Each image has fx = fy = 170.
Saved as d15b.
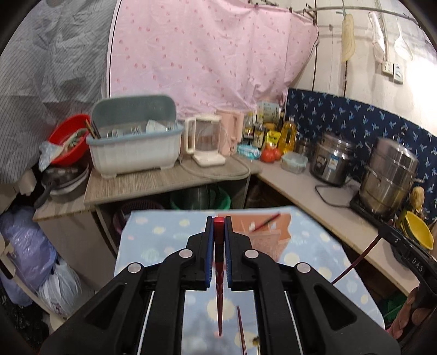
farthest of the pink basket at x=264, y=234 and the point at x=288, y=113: the point at x=288, y=113
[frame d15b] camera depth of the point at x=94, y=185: 21.1 in
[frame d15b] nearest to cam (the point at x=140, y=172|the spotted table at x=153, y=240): the spotted table at x=153, y=240
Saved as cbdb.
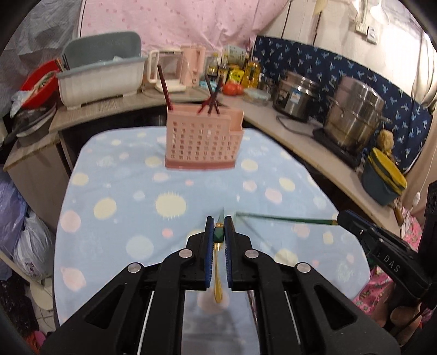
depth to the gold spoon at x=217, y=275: 9.2 in
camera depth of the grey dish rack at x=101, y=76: 17.5 in
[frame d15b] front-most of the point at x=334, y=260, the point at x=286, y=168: the point at x=334, y=260
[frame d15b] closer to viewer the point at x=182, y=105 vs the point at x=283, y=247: the point at x=283, y=247
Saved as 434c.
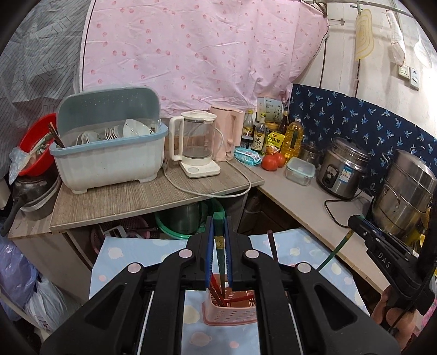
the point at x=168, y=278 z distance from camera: 2.4 in
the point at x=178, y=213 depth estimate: 28.5 in
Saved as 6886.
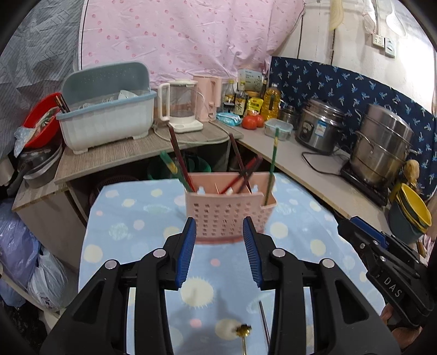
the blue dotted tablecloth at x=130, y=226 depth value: 14.1 in
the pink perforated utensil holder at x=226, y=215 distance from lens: 12.4 in
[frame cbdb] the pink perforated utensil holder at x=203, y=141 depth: 14.8 in
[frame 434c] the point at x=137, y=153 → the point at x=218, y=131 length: 14.5 in
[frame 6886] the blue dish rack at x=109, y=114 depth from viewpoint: 18.3 in
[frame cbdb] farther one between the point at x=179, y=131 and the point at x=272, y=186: the point at x=272, y=186
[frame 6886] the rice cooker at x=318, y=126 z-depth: 27.9 in
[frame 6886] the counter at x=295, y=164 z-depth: 25.3 in
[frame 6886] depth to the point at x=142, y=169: 32.9 in
